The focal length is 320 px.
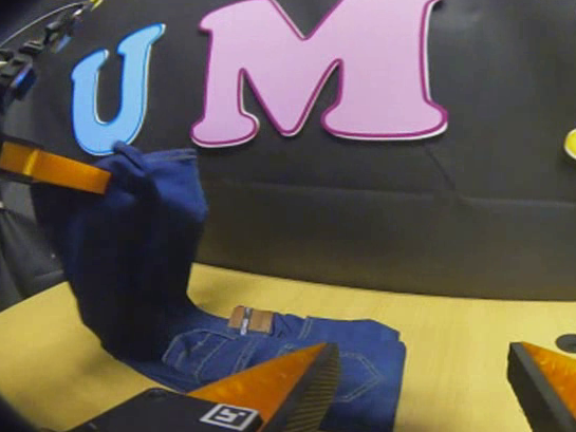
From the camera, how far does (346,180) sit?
415mm

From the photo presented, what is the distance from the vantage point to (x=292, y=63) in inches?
14.39

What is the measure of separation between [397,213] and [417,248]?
0.069m

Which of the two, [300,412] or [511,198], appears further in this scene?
[511,198]

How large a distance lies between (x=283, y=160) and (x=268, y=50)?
7.11 inches

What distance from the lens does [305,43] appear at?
344 millimetres

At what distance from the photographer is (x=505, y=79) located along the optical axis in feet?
0.857

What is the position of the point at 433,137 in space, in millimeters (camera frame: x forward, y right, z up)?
(335, 162, 107)

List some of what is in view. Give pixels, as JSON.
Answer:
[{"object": "blue jeans", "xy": [147, 257]}]

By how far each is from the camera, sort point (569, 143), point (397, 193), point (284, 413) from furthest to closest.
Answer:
1. point (397, 193)
2. point (569, 143)
3. point (284, 413)

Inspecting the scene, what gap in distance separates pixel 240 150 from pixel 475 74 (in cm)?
33.6

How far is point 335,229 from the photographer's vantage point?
471 mm

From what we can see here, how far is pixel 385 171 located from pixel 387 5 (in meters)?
0.245

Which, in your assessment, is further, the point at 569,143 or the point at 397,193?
the point at 397,193

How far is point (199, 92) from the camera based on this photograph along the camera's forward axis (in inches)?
18.07

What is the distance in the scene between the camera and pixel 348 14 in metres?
0.302

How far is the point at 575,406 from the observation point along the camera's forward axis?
49 mm

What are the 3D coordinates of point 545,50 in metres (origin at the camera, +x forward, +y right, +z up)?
(0.217, 0.248, 0.226)
